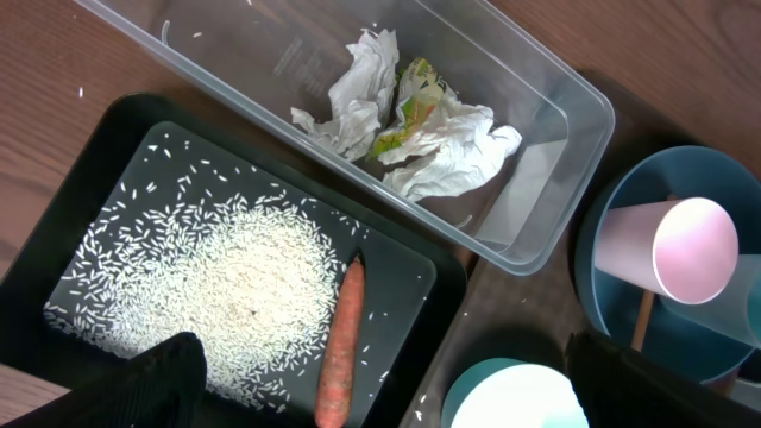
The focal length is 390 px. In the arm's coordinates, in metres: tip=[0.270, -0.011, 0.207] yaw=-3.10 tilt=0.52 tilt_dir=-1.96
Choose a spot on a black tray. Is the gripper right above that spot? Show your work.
Black tray: pixel (43, 352)
Spot straight below the gripper: (317, 260)
Offset right in the picture ≈ -0.182 m
Offset up in the picture ≈ -0.059 m
Picture right, in the arm's axes = (cos(yaw), sin(yaw)) = (cos(-3.10), sin(-3.10)) = (-0.999, -0.042)
Picture up, in the arm's axes = (-sin(yaw), cos(yaw)) = (0.042, -0.999)
Move = offset right * picture right + offset up * picture up = -0.182 * (-0.999, -0.042) + (-0.059) * (0.042, -0.999) = (0.179, 0.067) m
Target = tip + move = (0.270, -0.011) + (0.179, 0.067) = (0.449, 0.056) m
Length of the move = sqrt(0.179^2 + 0.067^2) = 0.191 m
Lined up (within 0.02 m)? 0.191 >= 0.02, so no
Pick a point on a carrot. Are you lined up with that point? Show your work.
Carrot: pixel (337, 376)
Spot straight below the gripper: (317, 260)
Offset right in the picture ≈ 0.014 m
Offset up in the picture ≈ -0.084 m
Picture right, in the arm's axes = (cos(yaw), sin(yaw)) = (cos(-3.10), sin(-3.10)) = (-0.999, -0.042)
Picture up, in the arm's axes = (-sin(yaw), cos(yaw)) = (0.042, -0.999)
Move = offset right * picture right + offset up * picture up = 0.014 * (-0.999, -0.042) + (-0.084) * (0.042, -0.999) = (-0.018, 0.083) m
Target = tip + move = (0.270, -0.011) + (-0.018, 0.083) = (0.252, 0.072) m
Length of the move = sqrt((-0.018)^2 + 0.083^2) = 0.085 m
Lined up (within 0.02 m)? 0.085 >= 0.02, so no
